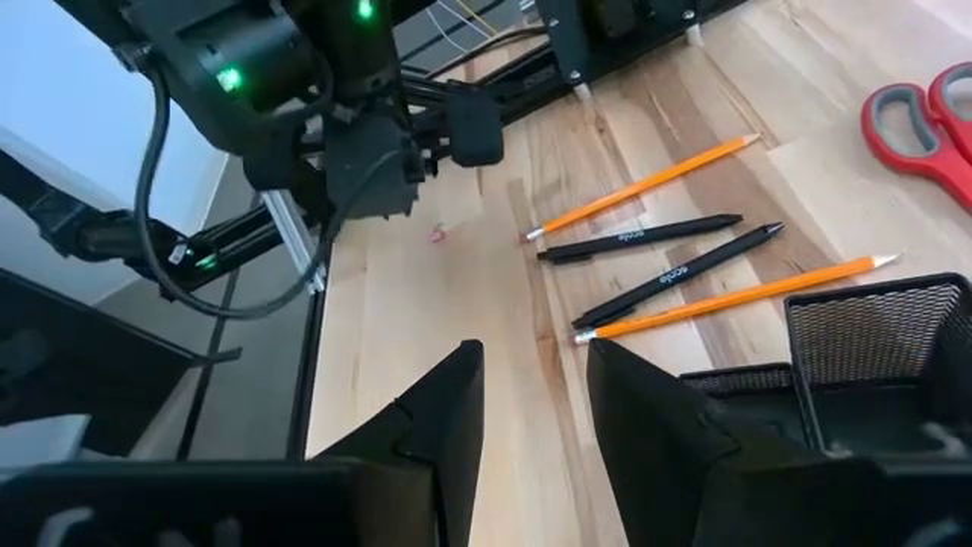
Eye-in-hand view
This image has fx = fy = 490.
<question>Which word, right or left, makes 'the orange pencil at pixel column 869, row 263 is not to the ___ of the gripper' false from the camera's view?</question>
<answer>right</answer>
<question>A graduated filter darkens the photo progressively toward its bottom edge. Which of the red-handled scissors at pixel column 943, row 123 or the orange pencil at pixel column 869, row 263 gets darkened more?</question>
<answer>the orange pencil</answer>
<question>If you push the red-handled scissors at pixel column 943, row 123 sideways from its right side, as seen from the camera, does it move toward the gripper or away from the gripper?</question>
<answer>toward the gripper</answer>
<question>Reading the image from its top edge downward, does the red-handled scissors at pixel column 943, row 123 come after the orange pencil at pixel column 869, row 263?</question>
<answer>no</answer>
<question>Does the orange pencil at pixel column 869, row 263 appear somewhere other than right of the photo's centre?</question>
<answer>no</answer>
